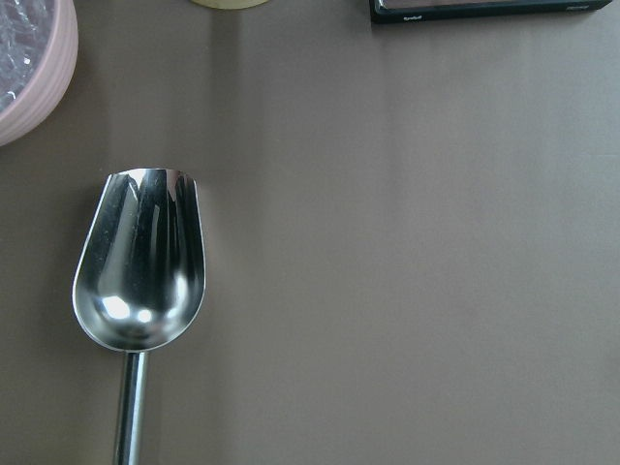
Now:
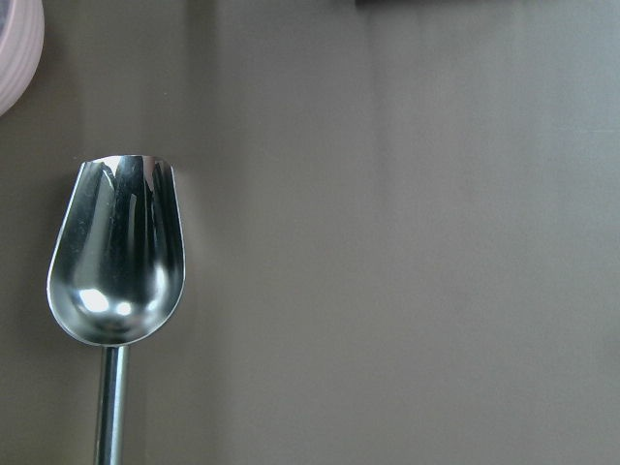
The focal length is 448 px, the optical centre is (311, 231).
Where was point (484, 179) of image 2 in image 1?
[492, 199]
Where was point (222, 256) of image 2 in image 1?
[239, 267]
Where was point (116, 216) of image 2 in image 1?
[140, 227]
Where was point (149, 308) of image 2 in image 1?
[169, 316]
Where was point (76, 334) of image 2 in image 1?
[99, 340]
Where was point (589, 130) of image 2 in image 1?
[592, 154]
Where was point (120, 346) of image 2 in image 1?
[141, 352]
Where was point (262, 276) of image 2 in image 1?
[277, 287]
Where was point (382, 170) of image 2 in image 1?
[394, 189]
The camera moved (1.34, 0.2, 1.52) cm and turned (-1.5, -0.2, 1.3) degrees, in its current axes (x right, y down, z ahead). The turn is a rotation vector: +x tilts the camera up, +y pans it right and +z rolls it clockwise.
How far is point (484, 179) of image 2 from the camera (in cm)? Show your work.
Same point in image 1: (492, 199)
Lens distortion: small
Without the rotation = (492, 199) rotated by (1.5, 0.2, -1.3) degrees = (493, 183)
Shift in x = 493 - 484 = 9 px, too small to triangulate
Depth by eye ~ 38.2 cm
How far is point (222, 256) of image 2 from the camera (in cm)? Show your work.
Same point in image 1: (239, 267)
Lens distortion: small
Without the rotation = (239, 267) rotated by (1.5, 0.2, -1.3) degrees = (241, 257)
Shift in x = 241 - 222 = 19 px
Pixels from centre = 241 - 311 = -70 px
Depth = (focal length * move right - pixels from centre * move ahead) / shift = (448 * 1.34 - (-70) * 1.52) / 19 = (600.32 - (-106.4)) / 19 = 706.72 / 19 = 37.2 cm
